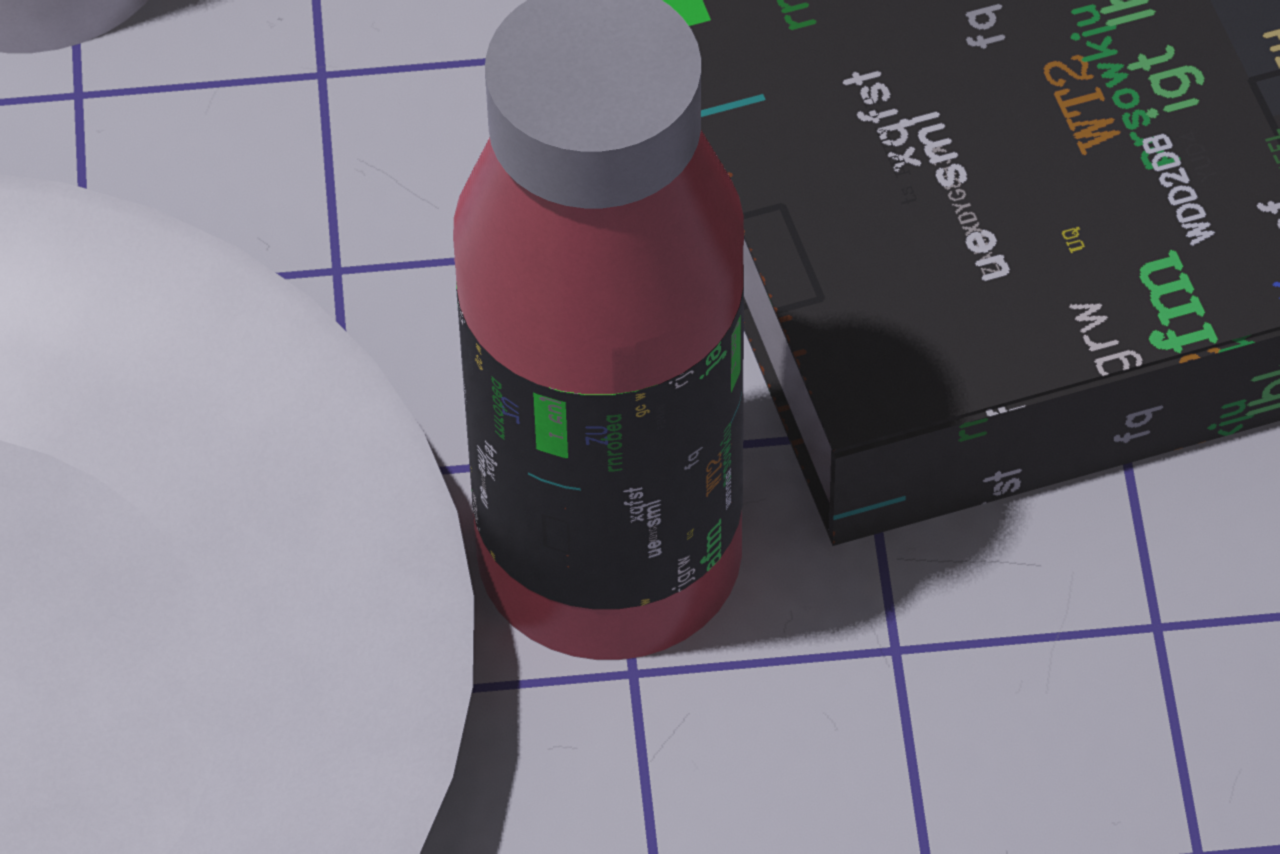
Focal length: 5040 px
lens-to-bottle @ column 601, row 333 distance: 71.6cm
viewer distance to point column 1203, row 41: 82.3cm
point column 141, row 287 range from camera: 80.9cm
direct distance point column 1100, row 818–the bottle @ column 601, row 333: 11.9cm
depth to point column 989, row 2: 82.8cm
